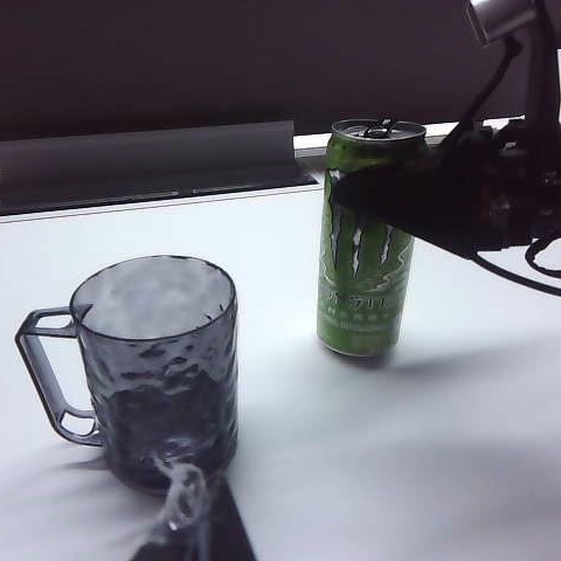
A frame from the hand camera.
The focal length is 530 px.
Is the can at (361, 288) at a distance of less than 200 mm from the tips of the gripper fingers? no
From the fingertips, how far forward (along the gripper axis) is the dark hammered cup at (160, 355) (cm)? around 11.5 cm
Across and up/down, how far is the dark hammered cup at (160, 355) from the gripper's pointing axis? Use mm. 32 mm to the left and 56 mm down
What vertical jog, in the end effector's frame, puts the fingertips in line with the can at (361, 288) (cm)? 8.1 cm down
